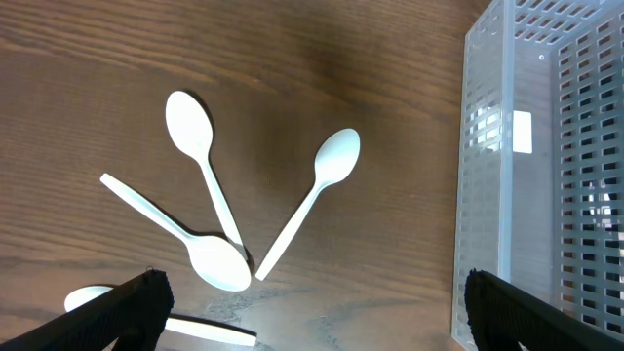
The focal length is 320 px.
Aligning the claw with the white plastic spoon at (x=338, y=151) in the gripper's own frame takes 0.9 inches right and 1.7 inches down.
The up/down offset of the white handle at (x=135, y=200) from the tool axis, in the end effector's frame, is 3.0 inches down.
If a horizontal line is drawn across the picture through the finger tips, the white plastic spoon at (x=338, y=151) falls above it.
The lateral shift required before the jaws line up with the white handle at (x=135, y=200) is 6.5 inches left.
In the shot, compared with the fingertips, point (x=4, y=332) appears lower.
